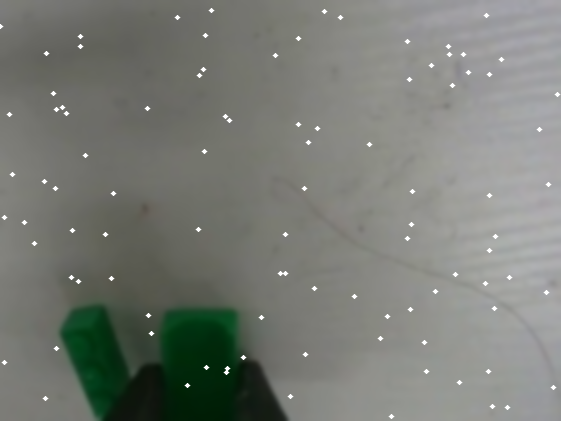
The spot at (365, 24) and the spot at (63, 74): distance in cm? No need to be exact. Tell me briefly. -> Estimated: 6 cm.
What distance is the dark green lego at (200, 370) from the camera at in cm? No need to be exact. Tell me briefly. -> Roughly 14 cm from the viewpoint.
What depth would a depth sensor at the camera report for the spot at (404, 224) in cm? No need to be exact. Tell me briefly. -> 14 cm.
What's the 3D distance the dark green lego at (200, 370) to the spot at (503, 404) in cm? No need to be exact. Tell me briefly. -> Close to 7 cm.
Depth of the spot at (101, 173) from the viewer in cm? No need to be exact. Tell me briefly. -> Looks like 14 cm.
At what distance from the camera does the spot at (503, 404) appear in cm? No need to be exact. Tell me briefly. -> 16 cm, roughly.
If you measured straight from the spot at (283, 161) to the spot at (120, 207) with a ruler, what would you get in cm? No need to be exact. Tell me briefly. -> Just about 3 cm.
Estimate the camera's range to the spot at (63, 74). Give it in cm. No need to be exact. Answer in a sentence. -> Its depth is about 13 cm.
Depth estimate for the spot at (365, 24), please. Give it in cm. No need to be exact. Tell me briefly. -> Roughly 13 cm from the viewpoint.
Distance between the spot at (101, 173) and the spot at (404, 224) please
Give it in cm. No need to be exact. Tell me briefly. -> About 6 cm.
